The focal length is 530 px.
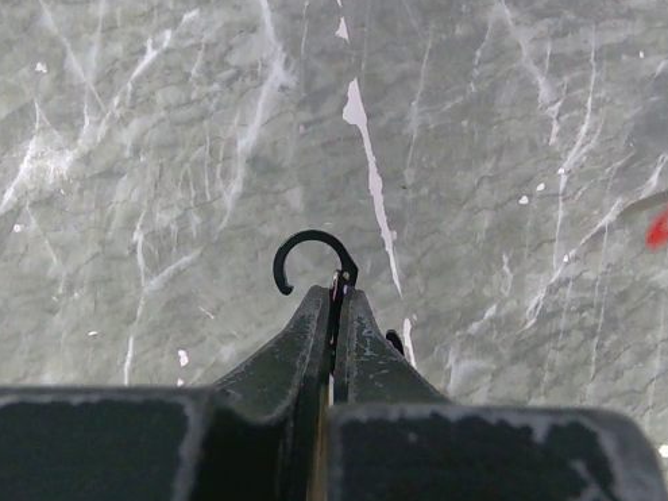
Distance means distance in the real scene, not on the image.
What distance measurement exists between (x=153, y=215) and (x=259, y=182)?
4.9cm

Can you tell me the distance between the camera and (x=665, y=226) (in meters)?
0.255

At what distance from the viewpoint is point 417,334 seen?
9.70 inches

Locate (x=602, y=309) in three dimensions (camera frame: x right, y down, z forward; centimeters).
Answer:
(13.2, 2.9, 25.3)

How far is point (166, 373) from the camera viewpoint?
0.238 metres

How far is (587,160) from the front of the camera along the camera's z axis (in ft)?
0.827

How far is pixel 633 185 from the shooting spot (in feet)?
0.833

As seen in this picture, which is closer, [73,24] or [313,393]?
[313,393]

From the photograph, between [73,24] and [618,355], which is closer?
[73,24]

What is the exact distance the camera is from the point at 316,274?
0.796 ft

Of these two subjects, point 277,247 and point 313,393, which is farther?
point 277,247

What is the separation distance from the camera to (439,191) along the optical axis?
0.246 m

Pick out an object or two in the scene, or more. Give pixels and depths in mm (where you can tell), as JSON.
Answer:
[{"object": "red-tagged silver metal key", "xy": [659, 232], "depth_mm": 255}, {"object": "black wire keyring", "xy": [315, 262]}]

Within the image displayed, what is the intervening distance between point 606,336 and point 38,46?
294mm

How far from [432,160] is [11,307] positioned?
0.196 m

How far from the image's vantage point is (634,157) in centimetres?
25.4

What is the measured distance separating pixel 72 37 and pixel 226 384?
0.212 metres

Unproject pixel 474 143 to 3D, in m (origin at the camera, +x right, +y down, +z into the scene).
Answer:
(0.067, -0.051, 0.248)
